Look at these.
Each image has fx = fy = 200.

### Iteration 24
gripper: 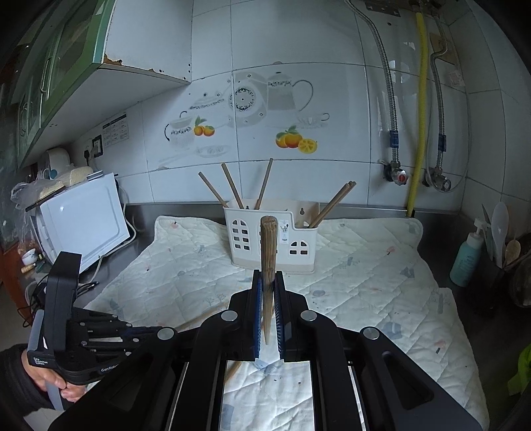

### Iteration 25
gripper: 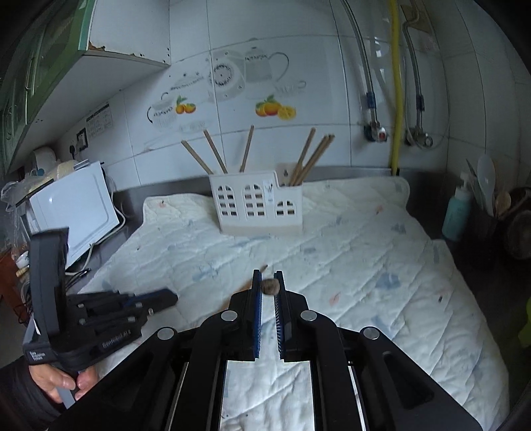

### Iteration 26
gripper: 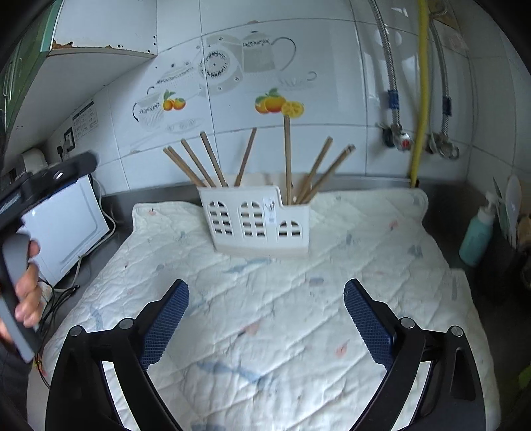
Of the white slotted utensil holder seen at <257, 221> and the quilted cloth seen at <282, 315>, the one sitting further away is the white slotted utensil holder.
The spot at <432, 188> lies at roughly 356 mm from the camera.
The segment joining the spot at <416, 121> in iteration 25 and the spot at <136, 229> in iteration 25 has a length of 891 mm.
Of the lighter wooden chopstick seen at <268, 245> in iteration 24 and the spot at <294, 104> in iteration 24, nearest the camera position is the lighter wooden chopstick seen at <268, 245> in iteration 24.
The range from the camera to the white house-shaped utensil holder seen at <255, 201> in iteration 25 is 410 mm.
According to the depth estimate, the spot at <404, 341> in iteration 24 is 224 mm from the camera.
